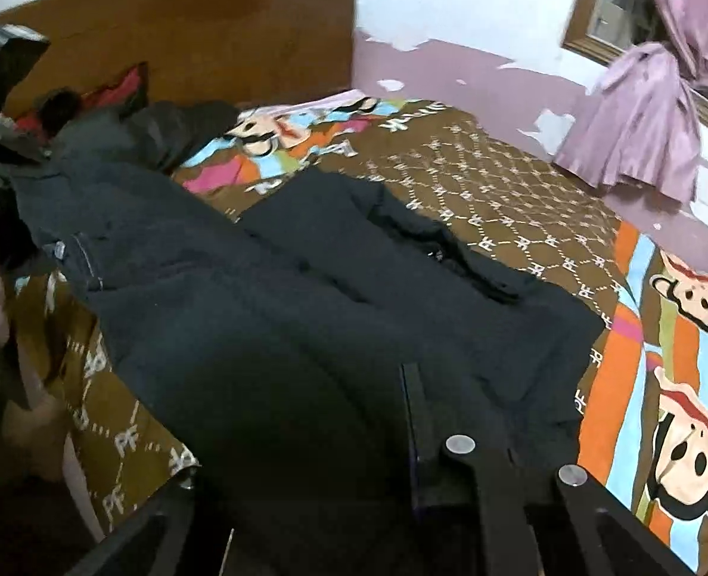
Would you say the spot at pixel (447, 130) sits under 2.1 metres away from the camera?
Yes
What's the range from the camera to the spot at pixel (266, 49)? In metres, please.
Approx. 1.01 metres
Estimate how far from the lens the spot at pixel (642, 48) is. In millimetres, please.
Approx. 678 millimetres
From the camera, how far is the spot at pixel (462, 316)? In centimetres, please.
Approx. 41 centimetres
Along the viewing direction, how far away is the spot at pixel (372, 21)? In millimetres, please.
Approx. 1240 millimetres
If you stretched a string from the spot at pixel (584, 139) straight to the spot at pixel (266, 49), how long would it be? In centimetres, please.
Approx. 110 centimetres
